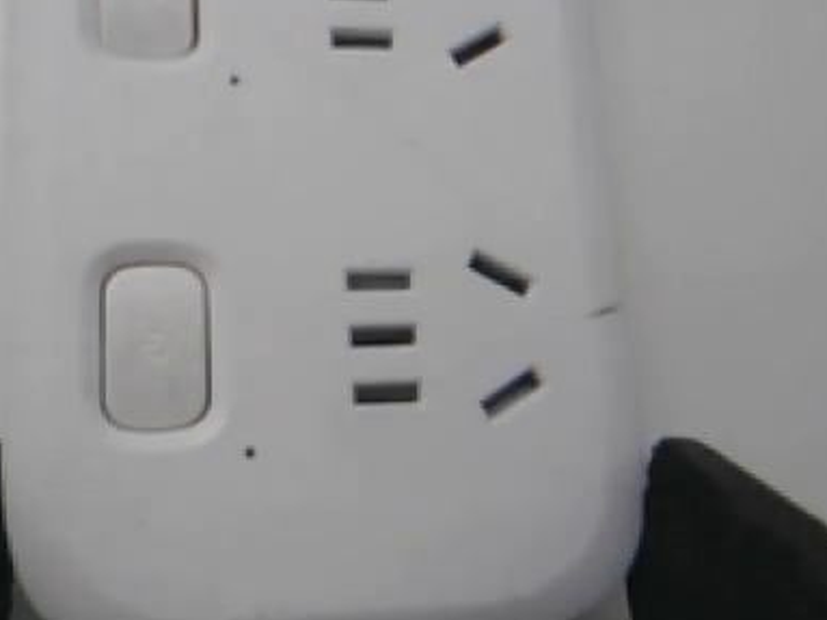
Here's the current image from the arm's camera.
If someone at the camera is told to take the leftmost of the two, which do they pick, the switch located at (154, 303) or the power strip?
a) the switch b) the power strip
a
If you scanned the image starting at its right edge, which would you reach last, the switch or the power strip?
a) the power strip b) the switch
b
